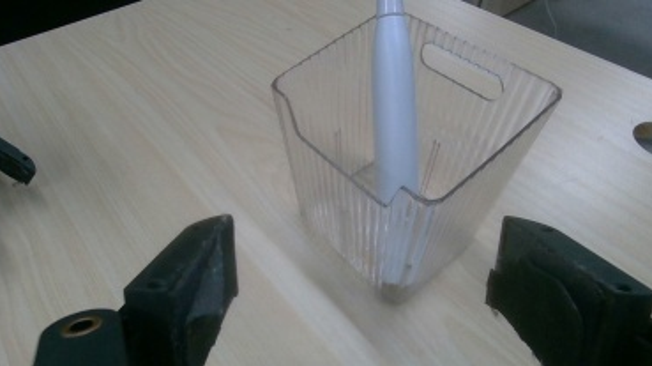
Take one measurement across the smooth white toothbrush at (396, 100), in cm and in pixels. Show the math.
True size ≈ 2.2 cm
Edges: (373, 101), (413, 100)
Apparent size = sqrt((413 - 373)^2 + (101 - 100)^2) = 40 px
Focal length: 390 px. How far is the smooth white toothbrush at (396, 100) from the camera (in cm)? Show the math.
Distance = focal length * true size / apparent size = 390 * 2.2 / 40 = 21.5 cm
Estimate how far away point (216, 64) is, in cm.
39.5
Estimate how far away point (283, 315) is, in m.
0.232
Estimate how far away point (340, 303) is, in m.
0.237
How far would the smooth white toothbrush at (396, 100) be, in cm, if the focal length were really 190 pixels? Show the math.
Distance = focal length * true size / apparent size = 190 * 2.2 / 40 = 10.5 cm
